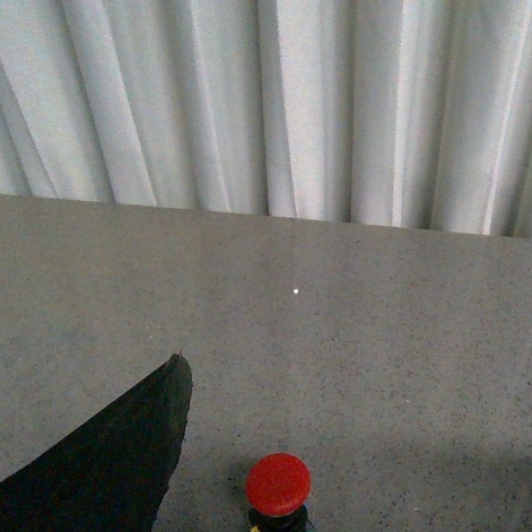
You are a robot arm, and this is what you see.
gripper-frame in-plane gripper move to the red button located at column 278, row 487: left by 0.04m; down by 0.16m
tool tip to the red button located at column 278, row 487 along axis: 0.08m
